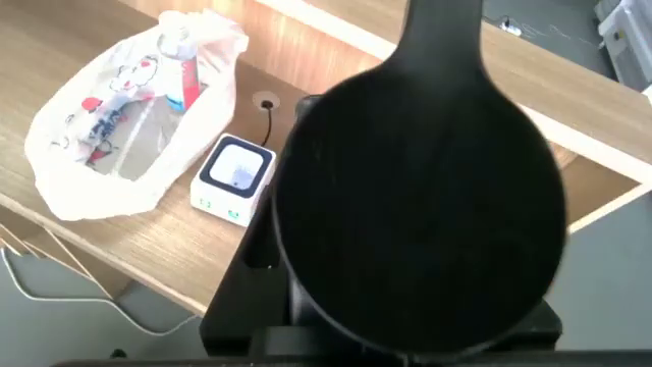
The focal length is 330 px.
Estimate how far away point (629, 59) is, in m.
2.73
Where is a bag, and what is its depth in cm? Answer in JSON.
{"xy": [105, 105], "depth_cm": 54.1}
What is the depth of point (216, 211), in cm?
50.0
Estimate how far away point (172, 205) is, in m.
0.51
